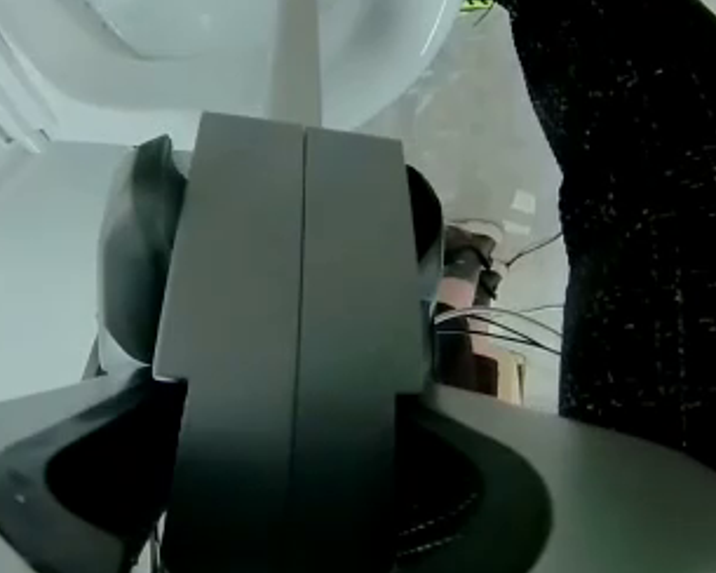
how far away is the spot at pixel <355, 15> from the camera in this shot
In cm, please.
15 cm
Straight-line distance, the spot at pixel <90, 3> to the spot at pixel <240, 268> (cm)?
46 cm
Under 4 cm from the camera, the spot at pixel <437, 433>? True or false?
false
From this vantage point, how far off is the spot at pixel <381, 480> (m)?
0.08 m
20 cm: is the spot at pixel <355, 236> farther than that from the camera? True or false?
false
